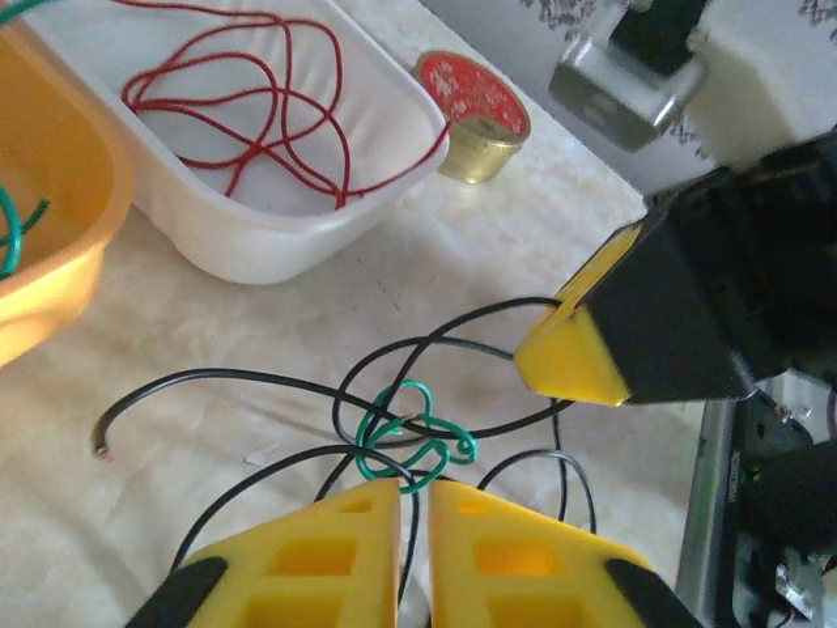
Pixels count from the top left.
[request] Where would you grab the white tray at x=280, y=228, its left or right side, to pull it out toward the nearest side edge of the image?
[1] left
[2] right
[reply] [1]
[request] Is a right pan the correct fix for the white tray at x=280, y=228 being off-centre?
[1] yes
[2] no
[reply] [2]
